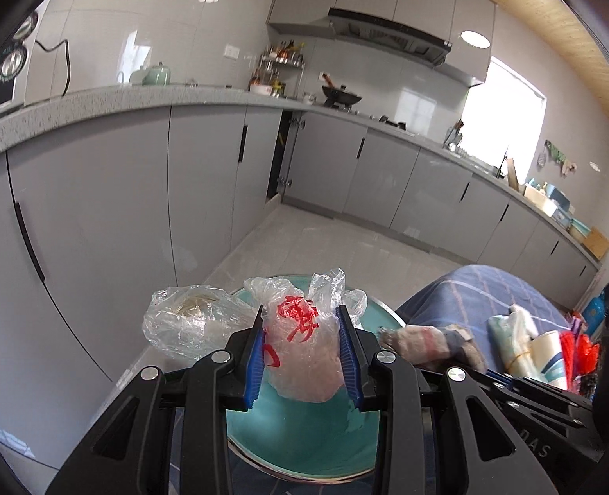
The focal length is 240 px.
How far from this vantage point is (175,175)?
546 mm

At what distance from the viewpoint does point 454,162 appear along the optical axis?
1.352 meters

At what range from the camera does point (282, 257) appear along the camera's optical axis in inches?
51.54

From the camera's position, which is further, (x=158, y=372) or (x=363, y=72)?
(x=363, y=72)

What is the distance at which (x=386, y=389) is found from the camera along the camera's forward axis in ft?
0.203

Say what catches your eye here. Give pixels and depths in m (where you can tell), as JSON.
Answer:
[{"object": "pale tiled floor", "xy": [320, 238], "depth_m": 1.557}, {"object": "paper cup", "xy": [547, 359]}]

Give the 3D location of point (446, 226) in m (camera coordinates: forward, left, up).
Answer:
(1.600, -1.070, 0.163)

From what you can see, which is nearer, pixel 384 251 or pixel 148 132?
pixel 148 132

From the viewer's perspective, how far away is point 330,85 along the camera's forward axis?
4.524ft

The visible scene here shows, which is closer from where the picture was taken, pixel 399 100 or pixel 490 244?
pixel 490 244

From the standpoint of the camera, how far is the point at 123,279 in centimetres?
46.2

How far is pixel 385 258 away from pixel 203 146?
131.2 cm

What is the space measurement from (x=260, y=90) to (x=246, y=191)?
29.98 inches

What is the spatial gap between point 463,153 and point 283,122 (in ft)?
5.328

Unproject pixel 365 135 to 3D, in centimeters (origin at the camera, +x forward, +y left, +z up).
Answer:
(144.1, -40.4, 73.7)

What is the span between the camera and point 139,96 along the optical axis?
30.0 cm

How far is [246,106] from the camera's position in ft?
2.416

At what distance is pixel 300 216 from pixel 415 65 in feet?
5.558
